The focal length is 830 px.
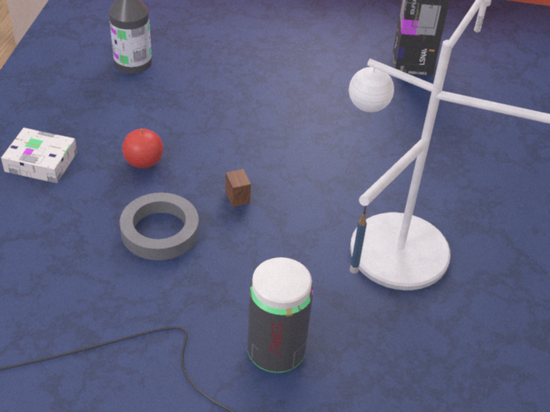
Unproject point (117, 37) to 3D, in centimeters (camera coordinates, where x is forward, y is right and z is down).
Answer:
(143.5, -27.2, -29.1)

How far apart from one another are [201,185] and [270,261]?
330mm

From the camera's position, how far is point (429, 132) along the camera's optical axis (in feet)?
3.413

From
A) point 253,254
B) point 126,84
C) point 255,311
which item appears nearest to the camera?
point 255,311

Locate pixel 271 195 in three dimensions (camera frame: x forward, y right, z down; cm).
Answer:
(128.0, -0.5, -1.6)

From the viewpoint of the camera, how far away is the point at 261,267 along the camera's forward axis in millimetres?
986

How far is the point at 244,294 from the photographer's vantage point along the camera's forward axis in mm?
1140

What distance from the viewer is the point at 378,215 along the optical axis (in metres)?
1.241

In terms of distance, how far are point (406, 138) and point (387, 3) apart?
0.421 m

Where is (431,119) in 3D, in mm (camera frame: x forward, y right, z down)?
(1025, 193, -106)

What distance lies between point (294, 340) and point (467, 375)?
236 millimetres

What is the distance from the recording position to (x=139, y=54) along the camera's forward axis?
4.785 feet

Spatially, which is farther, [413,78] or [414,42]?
[414,42]

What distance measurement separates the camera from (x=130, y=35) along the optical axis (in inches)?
56.13

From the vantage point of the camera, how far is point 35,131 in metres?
1.313

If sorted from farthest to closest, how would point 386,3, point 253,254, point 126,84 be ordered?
point 386,3
point 126,84
point 253,254

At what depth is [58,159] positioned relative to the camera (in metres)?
1.270

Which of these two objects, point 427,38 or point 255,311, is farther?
point 427,38

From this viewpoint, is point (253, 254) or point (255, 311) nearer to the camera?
point (255, 311)

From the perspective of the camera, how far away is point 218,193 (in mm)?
1278

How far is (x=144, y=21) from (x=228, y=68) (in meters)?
0.176

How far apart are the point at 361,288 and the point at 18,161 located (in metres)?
0.552

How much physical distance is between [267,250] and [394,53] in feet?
1.757
